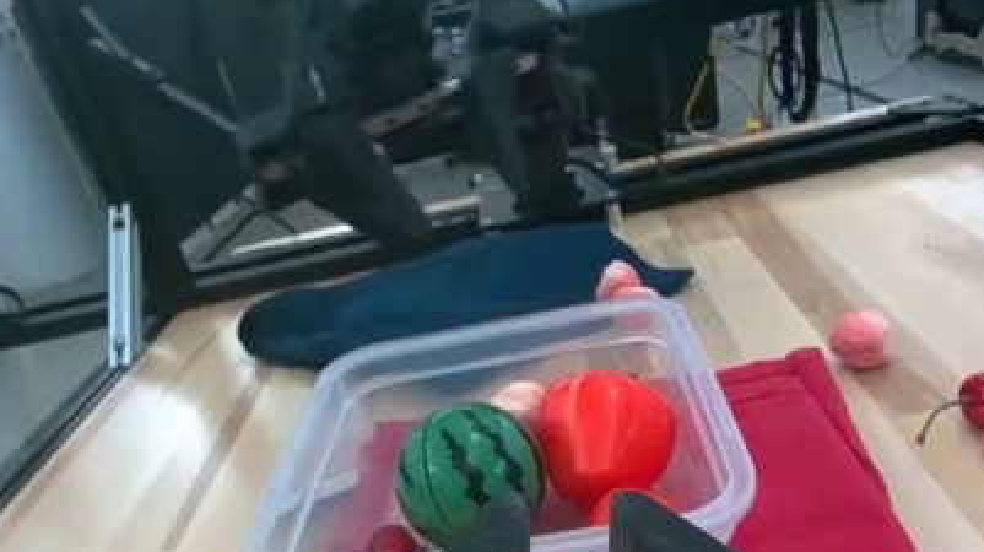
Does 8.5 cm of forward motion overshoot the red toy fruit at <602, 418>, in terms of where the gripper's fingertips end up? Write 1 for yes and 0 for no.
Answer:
0
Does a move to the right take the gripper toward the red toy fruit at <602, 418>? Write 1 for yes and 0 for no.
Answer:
1
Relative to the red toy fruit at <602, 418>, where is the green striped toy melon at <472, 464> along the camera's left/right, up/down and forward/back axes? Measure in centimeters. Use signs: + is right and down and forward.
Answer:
-5, 2, -2
